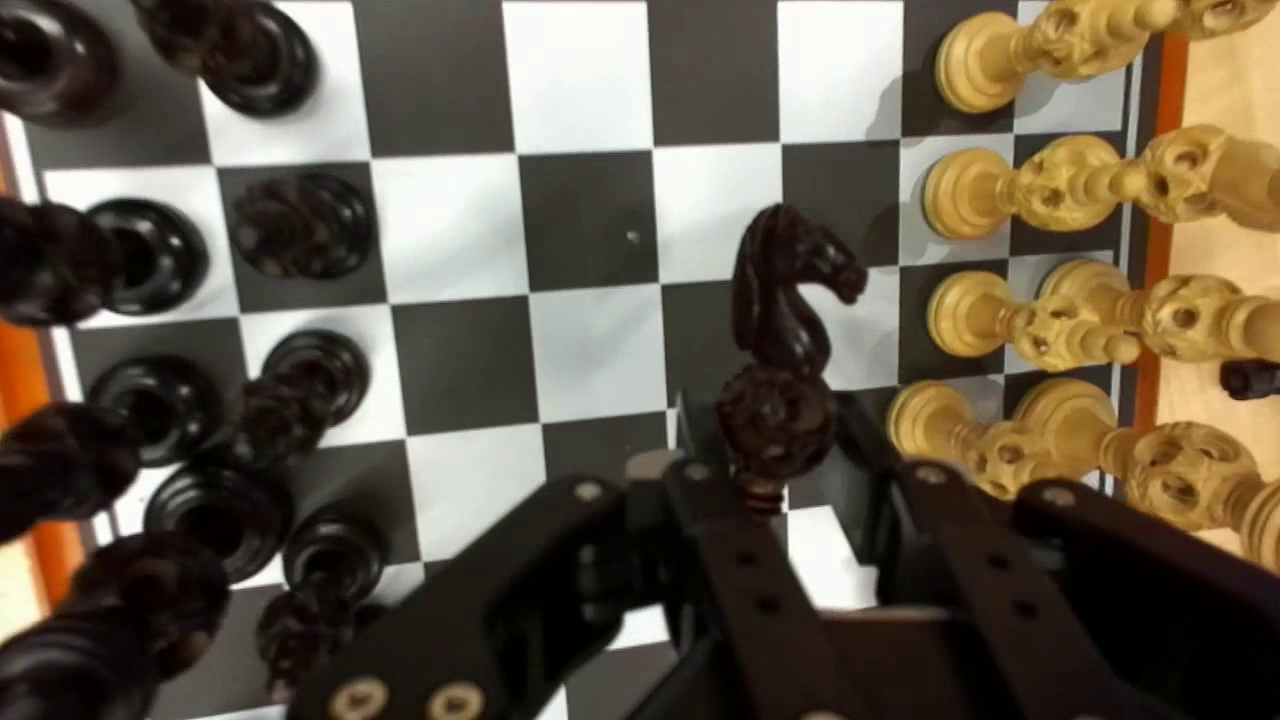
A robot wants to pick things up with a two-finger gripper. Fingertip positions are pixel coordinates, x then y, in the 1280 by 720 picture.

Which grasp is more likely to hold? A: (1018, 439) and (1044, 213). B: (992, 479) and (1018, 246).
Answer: A

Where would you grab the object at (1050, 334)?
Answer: [[997, 371], [1073, 284]]

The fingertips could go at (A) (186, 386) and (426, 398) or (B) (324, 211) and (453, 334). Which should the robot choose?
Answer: A

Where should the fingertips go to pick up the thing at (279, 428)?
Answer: [[242, 330], [369, 451]]

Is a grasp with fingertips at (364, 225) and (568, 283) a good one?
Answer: No

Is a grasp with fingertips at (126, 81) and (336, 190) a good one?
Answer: No

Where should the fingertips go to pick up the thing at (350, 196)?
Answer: [[225, 224], [392, 234]]

